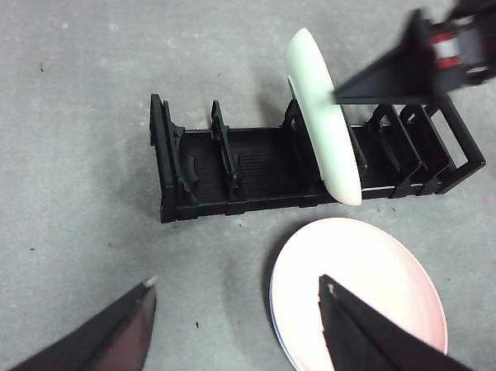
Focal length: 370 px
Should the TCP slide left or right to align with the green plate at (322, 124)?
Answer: For the green plate at (322, 124), it's right.
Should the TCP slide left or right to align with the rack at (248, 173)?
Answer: For the rack at (248, 173), it's right.
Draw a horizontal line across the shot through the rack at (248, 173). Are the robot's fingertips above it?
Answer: No.
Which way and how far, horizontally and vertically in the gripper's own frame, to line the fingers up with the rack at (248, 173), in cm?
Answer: Move the gripper 1 cm right and 6 cm down.
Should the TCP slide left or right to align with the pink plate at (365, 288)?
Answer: For the pink plate at (365, 288), it's right.
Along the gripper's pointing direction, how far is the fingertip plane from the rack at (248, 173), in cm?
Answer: 34 cm.
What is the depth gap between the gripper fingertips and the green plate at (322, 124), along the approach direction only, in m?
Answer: Roughly 0.23 m.
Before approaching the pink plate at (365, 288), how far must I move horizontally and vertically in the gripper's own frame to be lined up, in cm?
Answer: Shift 15 cm right and 18 cm down.
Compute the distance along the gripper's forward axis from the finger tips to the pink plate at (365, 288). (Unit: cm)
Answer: Close to 27 cm.
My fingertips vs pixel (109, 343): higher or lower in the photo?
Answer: In the photo, the fingertips appear higher than pixel (109, 343).
